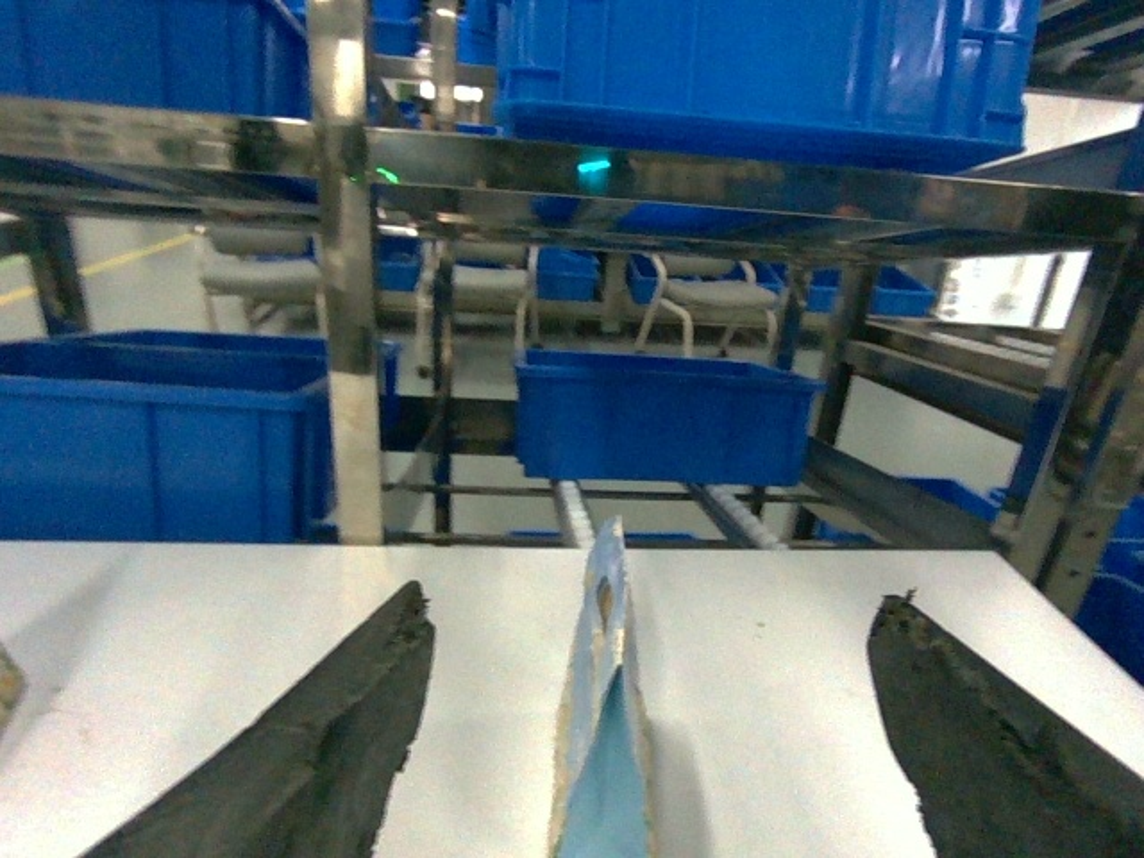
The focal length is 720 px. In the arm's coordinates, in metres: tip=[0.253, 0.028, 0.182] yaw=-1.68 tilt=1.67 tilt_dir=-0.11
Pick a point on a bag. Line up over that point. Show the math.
Bag: at (601, 715)
Spot straight below the gripper: below the image
Gap right in the image ≈ 0.007 m
Gap up in the image ≈ 0.170 m
Image right, in the arm's axes = (cos(yaw), sin(yaw)) = (cos(-1.68), sin(-1.68)) = (-0.109, -0.994)
Image up, in the arm's axes = (-sin(yaw), cos(yaw)) = (0.994, -0.109)
Move = gap right · image right + gap up · image up = 0.007 · (-0.109, -0.994) + 0.170 · (0.994, -0.109) = (0.168, -0.025) m
Target = tip + move = (0.253, 0.028) + (0.168, -0.025) = (0.421, 0.003) m
Distance to move = √(0.168² + (-0.025)²) = 0.170 m
Lined up before moving (within 0.02 m)? 0.170 ≥ 0.02, so no
